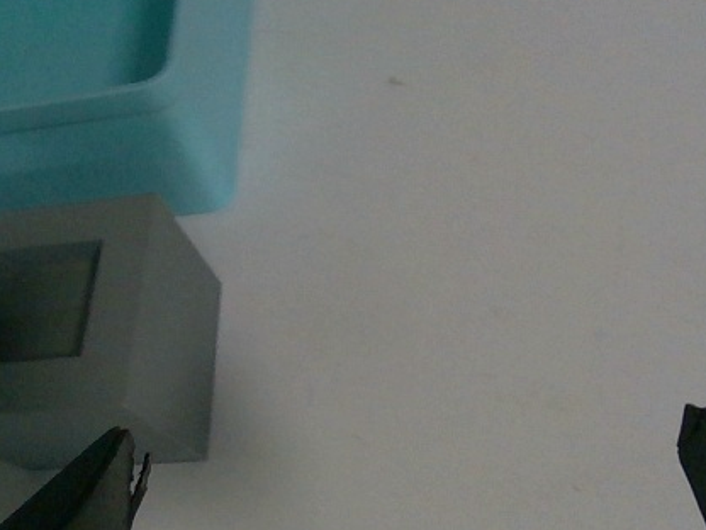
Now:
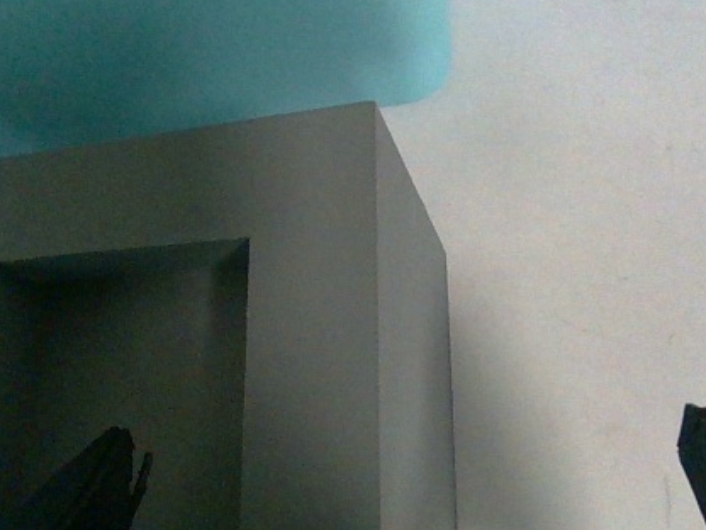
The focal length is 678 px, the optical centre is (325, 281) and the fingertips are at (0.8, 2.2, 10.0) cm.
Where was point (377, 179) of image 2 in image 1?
[150, 222]
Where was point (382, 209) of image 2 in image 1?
[153, 238]
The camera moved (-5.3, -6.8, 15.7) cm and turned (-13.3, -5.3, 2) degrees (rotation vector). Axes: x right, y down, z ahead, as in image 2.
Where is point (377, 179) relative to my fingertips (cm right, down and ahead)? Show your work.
In image 1: (150, 222)
Lens distortion: small
With the camera's turn undone = (150, 222) rotated by (13.3, 5.3, -2) degrees = (204, 65)
Shift in x = 204 - 377 = -173 px
Pixels from centre = 204 - 325 = -121 px
Depth = (focal length · move right - pixels from centre · move ahead) / shift = (678 · (-5.3) - (-121) · 15.7) / (-173) = (-3593.4 - (-1899.7)) / (-173) = -1693.7 / (-173) = 9.8 cm
Right of the camera = (x - centre x) · depth / focal length = (377 - 325) · 9.8 / 678 = 0.8 cm
Down from the camera = (y - centre y) · depth / focal length = (179 - 281) · 9.8 / 678 = -1.5 cm
Offset = (right, down, depth) - fingertips = (0.8, -1.5, 9.8) - (0.8, 2.2, 10.0) = (0.0, -3.7, -0.2) cm
Would closing now pinch that exact spot? no
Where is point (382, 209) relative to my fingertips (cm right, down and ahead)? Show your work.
In image 1: (153, 238)
Lens distortion: small
With the camera's turn undone = (153, 238) rotated by (13.3, 5.3, -2) degrees = (209, 82)
Shift in x = 209 - 382 = -173 px
Pixels from centre = 209 - 325 = -116 px
Depth = (focal length · move right - pixels from centre · move ahead) / shift = (678 · (-5.3) - (-116) · 15.7) / (-173) = (-3593.4 - (-1821.2)) / (-173) = -1772.2 / (-173) = 10.2 cm
Right of the camera = (x - centre x) · depth / focal length = (382 - 325) · 10.2 / 678 = 0.9 cm
Down from the camera = (y - centre y) · depth / focal length = (209 - 281) · 10.2 / 678 = -1.1 cm
Offset = (right, down, depth) - fingertips = (0.9, -1.1, 10.2) - (0.8, 2.2, 10.0) = (0.1, -3.3, 0.2) cm
Would closing now pinch that exact spot? no
